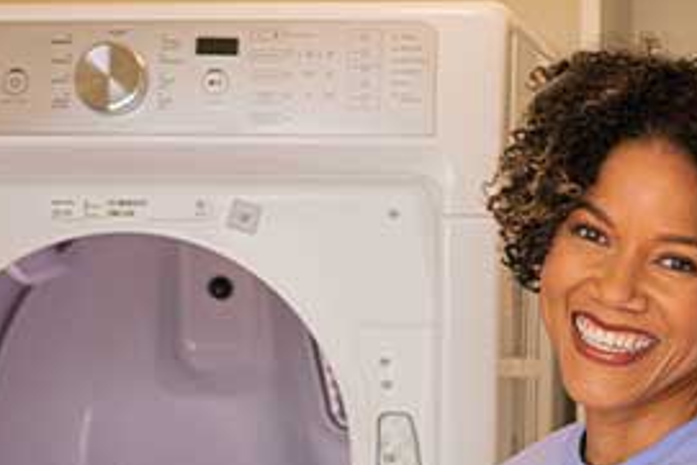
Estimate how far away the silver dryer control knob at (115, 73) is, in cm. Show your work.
Edges: (72, 78), (149, 78)
Real size ≈ 6.9 cm
Size in pixels = 149 - 72 = 77 px
Focal length ≈ 2630 px
Distance = focal length × real size / size in pixels = 2630 × 6.9 / 77 = 235.7 cm
